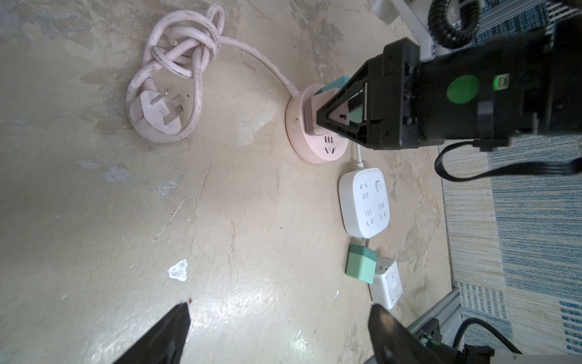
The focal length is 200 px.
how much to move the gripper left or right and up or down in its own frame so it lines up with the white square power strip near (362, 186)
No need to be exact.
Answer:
Aligning the claw with the white square power strip near (362, 186) in the end effector's frame takes 132 mm to the right and 67 mm down.
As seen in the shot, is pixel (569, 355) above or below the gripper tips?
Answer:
In the shot, pixel (569, 355) is below the gripper tips.
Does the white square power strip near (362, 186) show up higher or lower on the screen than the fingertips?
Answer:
In the photo, the white square power strip near (362, 186) appears higher than the fingertips.
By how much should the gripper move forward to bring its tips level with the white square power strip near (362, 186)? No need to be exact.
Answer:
Around 212 mm forward.
